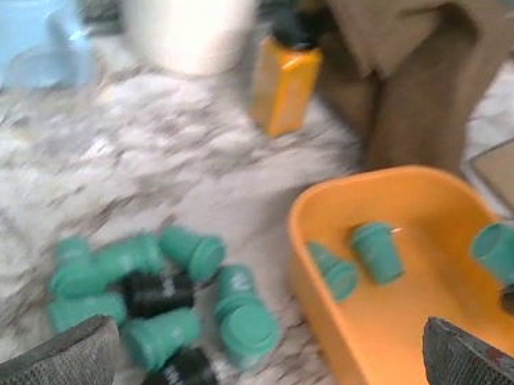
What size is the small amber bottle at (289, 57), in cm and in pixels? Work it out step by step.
True span ≈ 10.5 cm
Edges: (269, 134), (301, 15)
Span in the image = √((301 - 269)² + (134 - 15)²) = 123 px
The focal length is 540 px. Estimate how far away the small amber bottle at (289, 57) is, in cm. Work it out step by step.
Depth = focal length × true span / span in the image = 540 × 10.5 / 123 = 46.1 cm
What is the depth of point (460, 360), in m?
0.121
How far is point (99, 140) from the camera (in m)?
0.472
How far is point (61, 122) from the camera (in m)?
0.435
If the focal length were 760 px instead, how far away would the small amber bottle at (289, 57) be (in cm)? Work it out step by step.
Depth = focal length × true span / span in the image = 760 × 10.5 / 123 = 64.9 cm
